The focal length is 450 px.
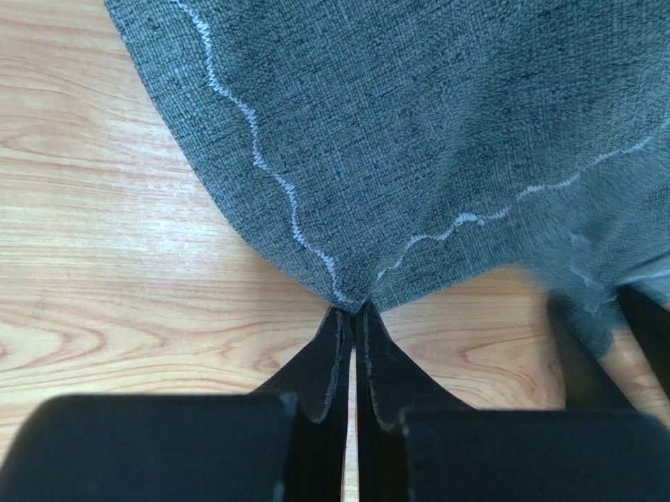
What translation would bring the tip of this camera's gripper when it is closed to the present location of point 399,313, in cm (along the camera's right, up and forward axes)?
(1.6, -0.1, 0.8)

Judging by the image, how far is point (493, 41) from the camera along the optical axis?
0.108 m

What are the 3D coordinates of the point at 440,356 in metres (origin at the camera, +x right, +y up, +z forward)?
(0.040, -0.040, 0.169)

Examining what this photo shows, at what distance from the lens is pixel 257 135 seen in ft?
0.387

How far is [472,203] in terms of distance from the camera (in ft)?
0.431

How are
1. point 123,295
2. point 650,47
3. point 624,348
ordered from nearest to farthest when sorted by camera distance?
point 650,47 < point 123,295 < point 624,348

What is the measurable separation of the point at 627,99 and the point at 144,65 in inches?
4.74

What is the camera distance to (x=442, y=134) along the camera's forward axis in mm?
118

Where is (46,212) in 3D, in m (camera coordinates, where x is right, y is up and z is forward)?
(-0.078, 0.010, 0.126)

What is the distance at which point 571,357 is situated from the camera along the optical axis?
0.461 feet

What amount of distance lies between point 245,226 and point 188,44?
1.86 inches

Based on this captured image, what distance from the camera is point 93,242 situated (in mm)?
131

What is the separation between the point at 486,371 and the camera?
0.176 metres

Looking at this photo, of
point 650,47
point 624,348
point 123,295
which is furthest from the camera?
point 624,348

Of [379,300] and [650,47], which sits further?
[379,300]

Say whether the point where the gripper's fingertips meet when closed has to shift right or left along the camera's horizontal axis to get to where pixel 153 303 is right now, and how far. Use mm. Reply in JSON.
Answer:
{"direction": "left", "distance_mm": 63}

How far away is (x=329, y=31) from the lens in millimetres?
106

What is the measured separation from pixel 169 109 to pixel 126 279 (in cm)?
5.5

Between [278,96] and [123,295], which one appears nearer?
[278,96]

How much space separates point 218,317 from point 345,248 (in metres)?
0.050

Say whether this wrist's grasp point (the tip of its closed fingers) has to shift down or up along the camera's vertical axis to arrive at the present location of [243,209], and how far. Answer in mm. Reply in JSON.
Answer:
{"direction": "up", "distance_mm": 32}

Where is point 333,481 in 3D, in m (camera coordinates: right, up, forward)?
(0.000, -0.029, 0.057)

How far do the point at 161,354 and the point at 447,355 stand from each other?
102 millimetres

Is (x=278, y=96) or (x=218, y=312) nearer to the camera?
(x=278, y=96)

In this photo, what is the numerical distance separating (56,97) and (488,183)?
114 millimetres

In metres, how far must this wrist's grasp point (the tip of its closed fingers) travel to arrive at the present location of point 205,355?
0.053

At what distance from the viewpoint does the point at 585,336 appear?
6.25 inches
